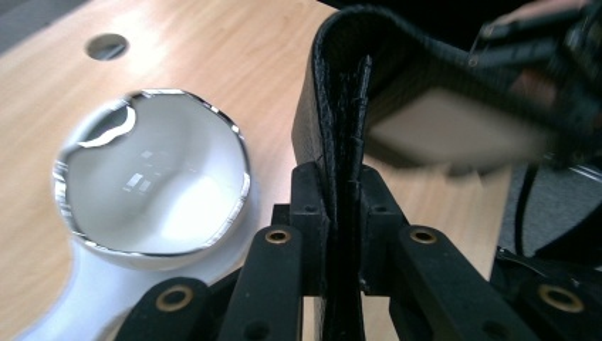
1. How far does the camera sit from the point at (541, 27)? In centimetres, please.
Maybe 18 cm.
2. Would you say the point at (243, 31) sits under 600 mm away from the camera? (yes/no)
Yes
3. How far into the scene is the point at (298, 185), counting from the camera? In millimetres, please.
That's 94 mm.
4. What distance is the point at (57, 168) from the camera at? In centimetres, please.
Its depth is about 19 cm.
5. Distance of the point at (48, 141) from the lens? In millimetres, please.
It's 320 mm away.
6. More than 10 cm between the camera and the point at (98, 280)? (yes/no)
Yes
